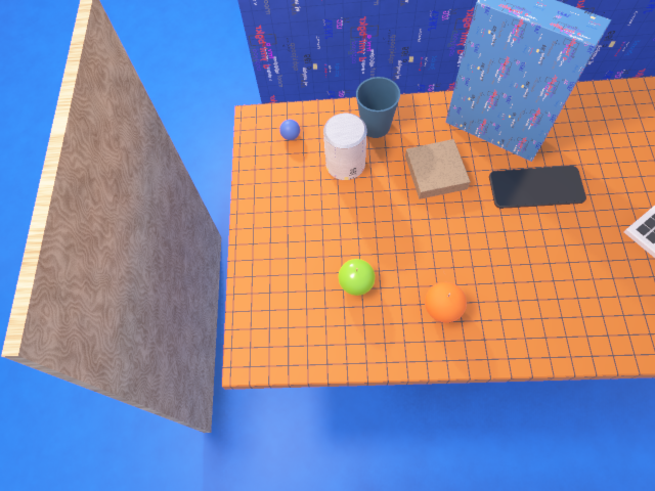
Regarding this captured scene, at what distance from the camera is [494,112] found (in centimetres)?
94.5

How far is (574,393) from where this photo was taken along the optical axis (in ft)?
4.711

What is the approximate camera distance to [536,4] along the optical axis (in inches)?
30.63

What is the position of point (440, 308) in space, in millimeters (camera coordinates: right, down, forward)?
(174, 97, 833)

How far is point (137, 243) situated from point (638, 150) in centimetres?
92.7

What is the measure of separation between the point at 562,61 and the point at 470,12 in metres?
0.602

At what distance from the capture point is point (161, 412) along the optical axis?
104.3 centimetres

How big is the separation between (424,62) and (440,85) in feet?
0.364

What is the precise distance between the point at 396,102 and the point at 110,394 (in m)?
0.690

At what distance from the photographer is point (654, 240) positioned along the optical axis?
90.4cm

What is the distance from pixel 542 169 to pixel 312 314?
0.491 metres

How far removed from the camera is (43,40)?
2065mm

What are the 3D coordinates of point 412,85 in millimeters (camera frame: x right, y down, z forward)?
(243, -458, 1536)

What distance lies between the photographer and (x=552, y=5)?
0.776 metres

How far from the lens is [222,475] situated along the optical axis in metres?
1.378

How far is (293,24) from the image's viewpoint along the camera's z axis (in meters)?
1.311

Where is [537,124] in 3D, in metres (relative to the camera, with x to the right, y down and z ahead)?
(0.351, -0.203, 0.913)

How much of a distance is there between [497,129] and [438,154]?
11.4 cm

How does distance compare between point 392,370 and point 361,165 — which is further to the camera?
point 361,165
